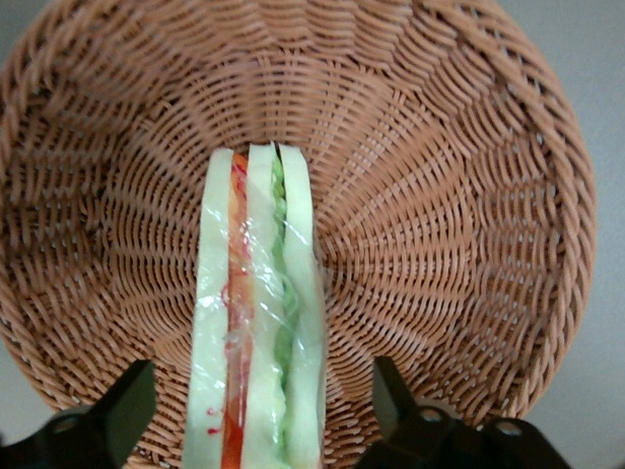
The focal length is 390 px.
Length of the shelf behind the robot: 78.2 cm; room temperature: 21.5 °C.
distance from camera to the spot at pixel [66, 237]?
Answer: 8.5 in
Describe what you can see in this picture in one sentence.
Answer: A sandwich in clear plastic wrap lies in a round brown wicker basket on a light grey surface, with two black gripper fingers at the bottom of the view.
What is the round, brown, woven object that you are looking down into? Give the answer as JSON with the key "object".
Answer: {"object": "wicker basket"}
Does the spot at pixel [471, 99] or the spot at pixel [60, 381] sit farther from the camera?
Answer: The spot at pixel [60, 381]
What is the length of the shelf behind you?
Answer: The shelf behind me is 78.2 cm long.
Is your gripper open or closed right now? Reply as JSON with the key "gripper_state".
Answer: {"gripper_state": "open"}
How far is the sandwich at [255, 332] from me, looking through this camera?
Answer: 5.7 in
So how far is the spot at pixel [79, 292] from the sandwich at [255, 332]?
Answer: 5.5 in
